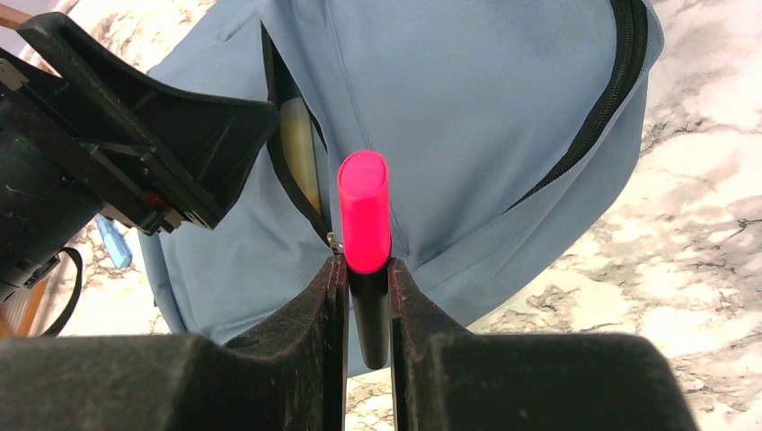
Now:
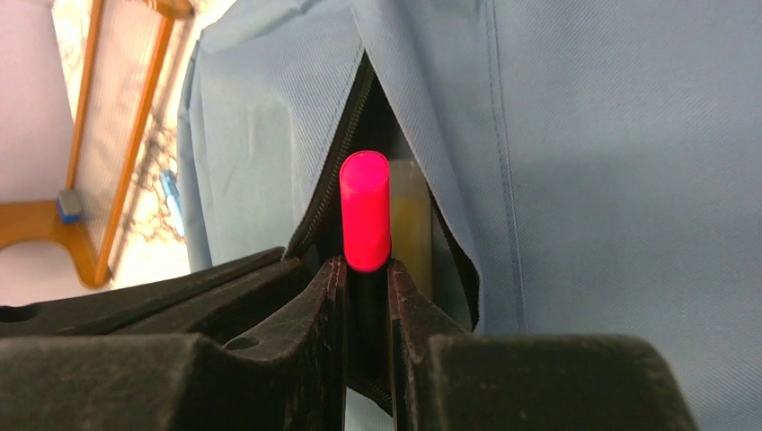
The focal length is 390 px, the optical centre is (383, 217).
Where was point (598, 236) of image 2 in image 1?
[405, 121]
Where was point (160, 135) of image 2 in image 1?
hidden
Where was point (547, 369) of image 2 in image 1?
on the gripper
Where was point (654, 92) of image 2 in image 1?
[412, 45]
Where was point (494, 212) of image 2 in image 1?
[350, 122]
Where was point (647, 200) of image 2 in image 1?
[422, 96]
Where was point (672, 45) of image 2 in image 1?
[413, 23]
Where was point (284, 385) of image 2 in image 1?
on the gripper
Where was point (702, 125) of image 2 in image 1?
[434, 55]
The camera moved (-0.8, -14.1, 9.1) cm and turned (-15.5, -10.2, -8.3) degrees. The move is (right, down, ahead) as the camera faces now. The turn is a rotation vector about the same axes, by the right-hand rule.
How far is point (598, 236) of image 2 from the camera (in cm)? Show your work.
In image 1: (405, 121)
Lens distortion: small
With the camera's turn undone = (405, 121) rotated by (15.5, 10.2, 8.3) degrees = (507, 3)
Parallax in y = 3 - 236 = -233 px
Pixels from centre = 3 - 217 = -214 px
Depth = (focal length * move down - pixels from centre * move ahead) / parallax = (390 * (-14.1) - (-214) * 9.1) / (-233) = (-5499 - (-1947.4)) / (-233) = -3551.6 / (-233) = 15.2 cm
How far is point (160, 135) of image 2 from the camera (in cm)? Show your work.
In image 1: hidden, so can't triangulate
Depth ~ 47.3 cm
